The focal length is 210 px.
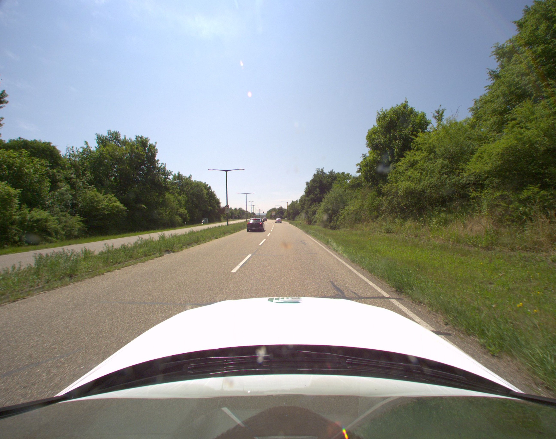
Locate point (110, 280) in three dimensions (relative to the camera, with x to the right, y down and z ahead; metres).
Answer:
(-4.29, 1.54, 5.19)

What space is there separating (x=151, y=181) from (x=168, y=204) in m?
7.56

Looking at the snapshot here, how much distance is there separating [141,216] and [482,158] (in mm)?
36651

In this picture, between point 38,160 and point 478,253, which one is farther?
point 38,160

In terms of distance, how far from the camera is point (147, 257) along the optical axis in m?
7.92

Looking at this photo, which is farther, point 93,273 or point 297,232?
point 297,232

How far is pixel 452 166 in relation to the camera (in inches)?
537

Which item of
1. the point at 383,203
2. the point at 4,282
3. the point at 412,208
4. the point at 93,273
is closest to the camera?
the point at 4,282

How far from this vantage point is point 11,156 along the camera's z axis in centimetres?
1892

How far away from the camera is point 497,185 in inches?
413

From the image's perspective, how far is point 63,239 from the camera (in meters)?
16.3

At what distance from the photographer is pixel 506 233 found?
8.38 metres

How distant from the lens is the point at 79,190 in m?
23.7

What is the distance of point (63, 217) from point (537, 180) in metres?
31.7

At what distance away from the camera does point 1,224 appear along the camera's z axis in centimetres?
1309

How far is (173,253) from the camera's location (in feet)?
30.3

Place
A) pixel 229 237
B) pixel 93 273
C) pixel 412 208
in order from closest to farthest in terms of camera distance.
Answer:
pixel 93 273, pixel 412 208, pixel 229 237

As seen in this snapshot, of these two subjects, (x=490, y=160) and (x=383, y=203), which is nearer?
(x=490, y=160)

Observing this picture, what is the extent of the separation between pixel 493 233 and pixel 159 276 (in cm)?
1233

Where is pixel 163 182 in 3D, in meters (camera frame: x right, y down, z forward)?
(-18.73, -5.51, 32.93)

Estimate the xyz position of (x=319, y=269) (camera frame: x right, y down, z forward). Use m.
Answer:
(1.14, 1.51, 6.27)

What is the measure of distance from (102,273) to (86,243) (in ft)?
42.8

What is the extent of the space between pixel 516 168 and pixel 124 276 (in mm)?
16003
